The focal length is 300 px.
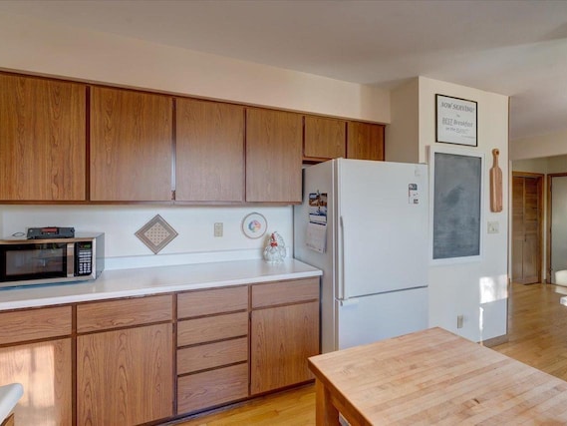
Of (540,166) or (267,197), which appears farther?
(540,166)

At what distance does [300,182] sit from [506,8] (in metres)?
1.66

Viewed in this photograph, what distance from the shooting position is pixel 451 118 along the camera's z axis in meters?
2.56

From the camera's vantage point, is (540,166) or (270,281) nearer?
(270,281)

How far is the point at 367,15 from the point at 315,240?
4.95 feet

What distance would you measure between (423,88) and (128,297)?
2.70 metres

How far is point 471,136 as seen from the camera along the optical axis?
2.64 meters

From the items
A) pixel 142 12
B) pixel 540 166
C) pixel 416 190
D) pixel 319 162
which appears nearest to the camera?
pixel 142 12

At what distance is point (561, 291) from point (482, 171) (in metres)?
3.51

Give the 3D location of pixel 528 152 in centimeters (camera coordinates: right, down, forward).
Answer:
(371, -92, 431)

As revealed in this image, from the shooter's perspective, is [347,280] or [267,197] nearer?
[347,280]

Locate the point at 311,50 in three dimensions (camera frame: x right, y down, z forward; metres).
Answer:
(0.20, -1.16, 2.10)

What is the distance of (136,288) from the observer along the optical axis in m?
1.78

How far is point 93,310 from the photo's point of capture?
1.69 meters

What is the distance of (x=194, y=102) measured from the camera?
2.18 m

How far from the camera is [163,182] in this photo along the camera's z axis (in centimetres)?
211

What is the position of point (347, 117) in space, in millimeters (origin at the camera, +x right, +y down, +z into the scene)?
(572, -849, 2602)

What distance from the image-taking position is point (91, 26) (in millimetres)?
1875

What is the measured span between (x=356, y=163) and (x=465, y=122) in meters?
1.38

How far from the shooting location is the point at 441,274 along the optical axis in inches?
99.7

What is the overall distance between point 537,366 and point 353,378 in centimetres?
252

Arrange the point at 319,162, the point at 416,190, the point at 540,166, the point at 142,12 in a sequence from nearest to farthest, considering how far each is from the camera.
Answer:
the point at 142,12 < the point at 416,190 < the point at 319,162 < the point at 540,166

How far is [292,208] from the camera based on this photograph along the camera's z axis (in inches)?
110
